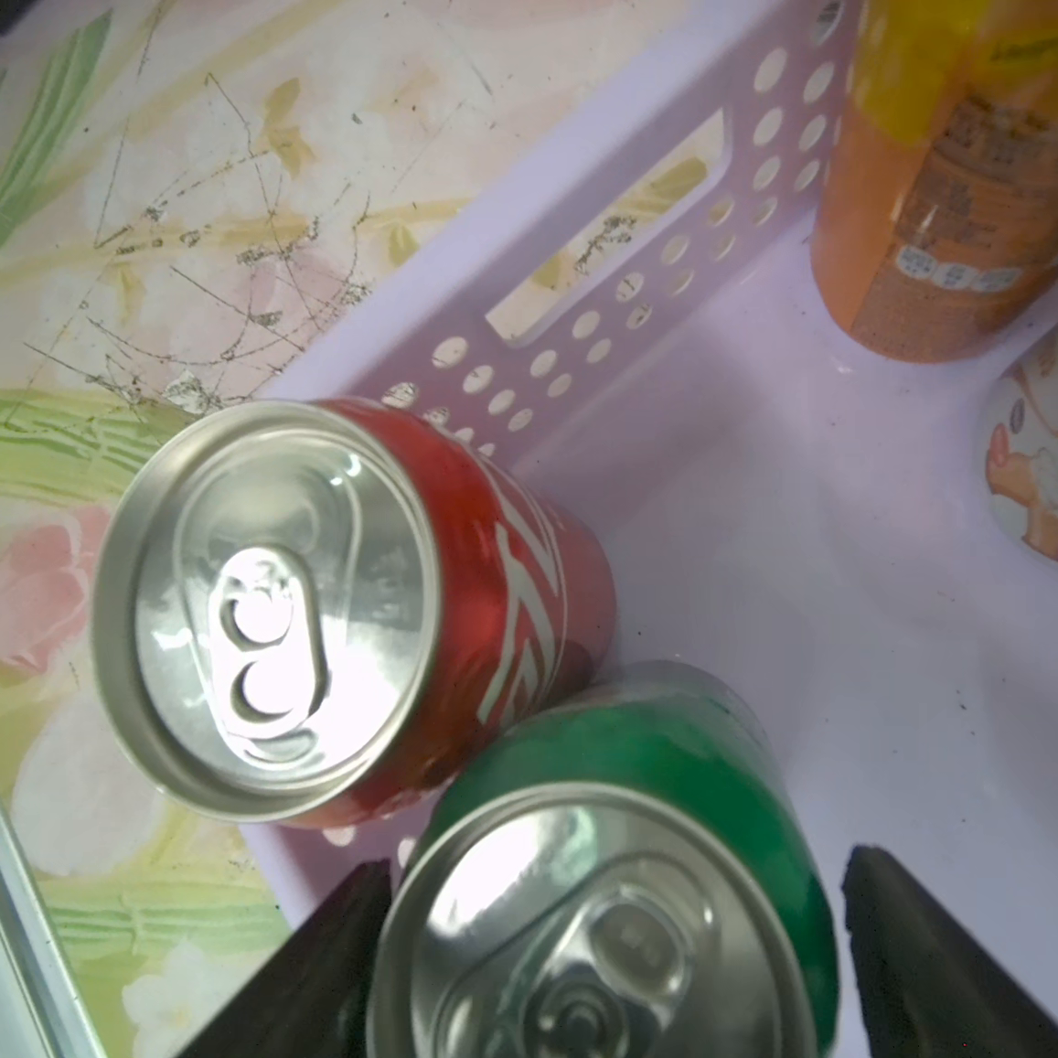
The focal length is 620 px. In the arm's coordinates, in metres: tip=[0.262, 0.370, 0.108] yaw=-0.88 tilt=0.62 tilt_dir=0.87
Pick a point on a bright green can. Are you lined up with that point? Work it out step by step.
Bright green can: at (603, 951)
Going straight down, the gripper lands at: (621, 887)
Offset right in the picture ≈ 0.001 m
Offset up in the picture ≈ 0.001 m
Picture right, in the arm's axes = (cos(yaw), sin(yaw)) = (cos(-0.88), sin(-0.88)) = (0.637, -0.771)
Picture up, in the arm's axes = (-sin(yaw), cos(yaw)) = (0.771, 0.637)
Move = offset right · picture right + offset up · picture up = 0.001 · (0.637, -0.771) + 0.001 · (0.771, 0.637) = (0.001, 0.000) m
Target = tip + move = (0.262, 0.370) + (0.001, 0.000) = (0.263, 0.370) m
Length of the move = √(0.001² + 0.000²) = 0.001 m
Lined up (within 0.02 m)? 0.001 < 0.02, so yes
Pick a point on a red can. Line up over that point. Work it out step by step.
Red can: at (278, 609)
Going straight down, the gripper lands at: (621, 887)
Offset right in the picture ≈ -0.047 m
Offset up in the picture ≈ 0.039 m
Picture right, in the arm's axes = (cos(yaw), sin(yaw)) = (cos(-0.88), sin(-0.88)) = (0.637, -0.771)
Picture up, in the arm's axes = (-sin(yaw), cos(yaw)) = (0.771, 0.637)
Move = offset right · picture right + offset up · picture up = -0.047 · (0.637, -0.771) + 0.039 · (0.771, 0.637) = (0.000, 0.061) m
Target = tip + move = (0.262, 0.370) + (0.000, 0.061) = (0.262, 0.431) m
Length of the move = √(0.000² + 0.061²) = 0.061 m
Lined up before moving (within 0.02 m)? 0.061 ≥ 0.02, so no
